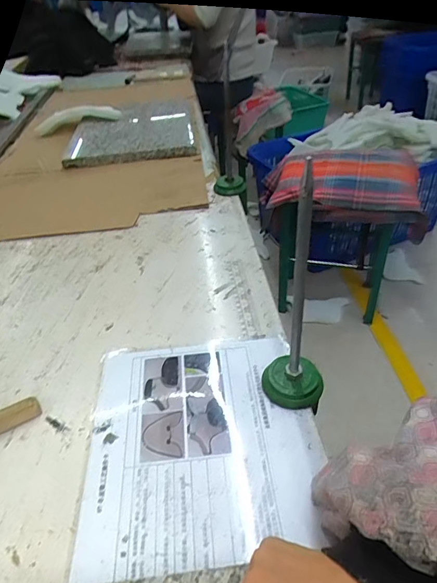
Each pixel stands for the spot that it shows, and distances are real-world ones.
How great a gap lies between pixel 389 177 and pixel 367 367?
0.573 meters

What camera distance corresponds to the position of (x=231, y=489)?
34.7 centimetres

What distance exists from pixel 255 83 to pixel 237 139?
0.275m

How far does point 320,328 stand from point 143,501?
3.622 ft

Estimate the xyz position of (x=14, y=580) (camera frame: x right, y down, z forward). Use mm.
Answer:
(-153, 216, 306)

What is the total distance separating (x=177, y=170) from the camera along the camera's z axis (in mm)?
857

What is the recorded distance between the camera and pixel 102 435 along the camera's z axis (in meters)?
0.393

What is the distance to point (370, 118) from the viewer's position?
1.792 meters

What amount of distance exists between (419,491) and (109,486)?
248mm

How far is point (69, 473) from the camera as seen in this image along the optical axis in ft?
1.207

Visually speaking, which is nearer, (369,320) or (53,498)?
(53,498)

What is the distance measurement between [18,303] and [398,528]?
50.7 cm

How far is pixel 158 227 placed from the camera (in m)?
0.676

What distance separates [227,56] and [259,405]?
5.978 feet

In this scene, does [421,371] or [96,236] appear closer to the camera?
[96,236]

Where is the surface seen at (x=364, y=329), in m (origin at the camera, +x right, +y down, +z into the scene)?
(0.505, 0.131, 1.413)

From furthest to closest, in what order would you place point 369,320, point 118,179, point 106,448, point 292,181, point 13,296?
point 369,320 > point 292,181 > point 118,179 > point 13,296 > point 106,448

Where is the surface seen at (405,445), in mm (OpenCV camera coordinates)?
(134, 110, 292)

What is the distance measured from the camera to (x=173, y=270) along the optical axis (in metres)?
0.589

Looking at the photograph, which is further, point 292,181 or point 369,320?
point 369,320

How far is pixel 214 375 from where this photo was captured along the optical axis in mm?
439

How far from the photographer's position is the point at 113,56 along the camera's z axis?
1.696 meters

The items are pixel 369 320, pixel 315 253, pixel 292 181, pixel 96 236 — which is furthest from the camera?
pixel 315 253
